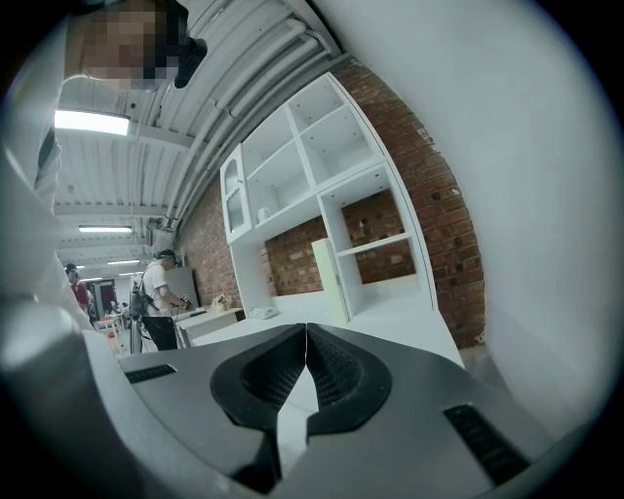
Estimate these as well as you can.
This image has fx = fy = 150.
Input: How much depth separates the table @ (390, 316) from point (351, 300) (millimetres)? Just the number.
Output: 92
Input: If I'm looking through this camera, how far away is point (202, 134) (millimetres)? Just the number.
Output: 1019
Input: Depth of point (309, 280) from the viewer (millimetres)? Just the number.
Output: 944
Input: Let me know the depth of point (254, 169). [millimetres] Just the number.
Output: 871
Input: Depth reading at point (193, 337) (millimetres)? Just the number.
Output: 903
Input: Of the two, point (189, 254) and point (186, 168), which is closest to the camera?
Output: point (186, 168)
